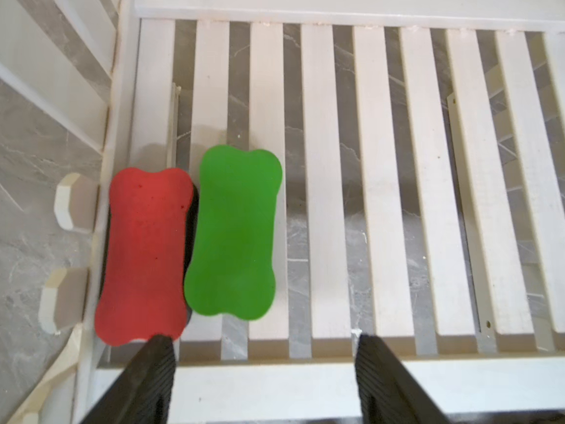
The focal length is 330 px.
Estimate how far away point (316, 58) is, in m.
0.194
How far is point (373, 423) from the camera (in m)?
0.082
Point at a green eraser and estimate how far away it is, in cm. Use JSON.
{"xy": [229, 276], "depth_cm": 14.1}
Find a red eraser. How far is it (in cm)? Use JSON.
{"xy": [141, 306], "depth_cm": 13.6}
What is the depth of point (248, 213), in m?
0.148
